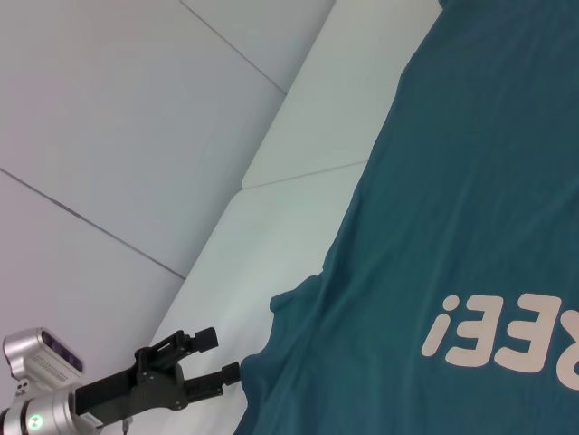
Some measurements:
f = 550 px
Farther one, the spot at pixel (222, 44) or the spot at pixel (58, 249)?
the spot at pixel (222, 44)
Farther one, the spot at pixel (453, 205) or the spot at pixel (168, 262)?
the spot at pixel (168, 262)
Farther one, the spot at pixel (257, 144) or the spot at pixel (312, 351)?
the spot at pixel (257, 144)
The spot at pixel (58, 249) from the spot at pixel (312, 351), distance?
approximately 0.471m
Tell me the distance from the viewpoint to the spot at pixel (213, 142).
approximately 0.920m
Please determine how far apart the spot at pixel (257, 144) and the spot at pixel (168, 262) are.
approximately 0.255m
